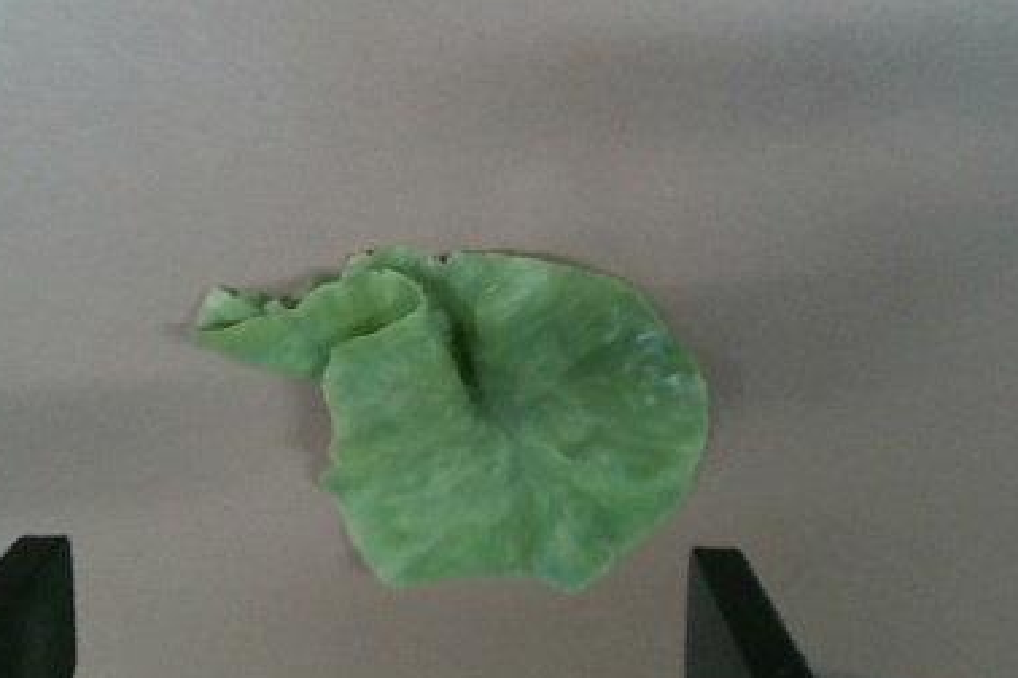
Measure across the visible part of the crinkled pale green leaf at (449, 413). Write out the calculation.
Actual size ≈ 10.1 cm
Edges: (445, 576), (454, 253)
Size in pixels = √((454 - 445)² + (576 - 253)²) = 323 px
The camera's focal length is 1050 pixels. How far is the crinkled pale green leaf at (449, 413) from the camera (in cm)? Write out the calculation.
Distance from the camera = focal length · actual size / size in pixels = 1050 · 10.1 / 323 = 32.8 cm
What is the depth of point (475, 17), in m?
0.30
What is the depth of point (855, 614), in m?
0.34
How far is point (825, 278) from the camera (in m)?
0.32
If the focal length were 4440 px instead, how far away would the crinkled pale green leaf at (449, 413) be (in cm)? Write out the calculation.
Distance from the camera = focal length · actual size / size in pixels = 4440 · 10.1 / 323 = 138.8 cm
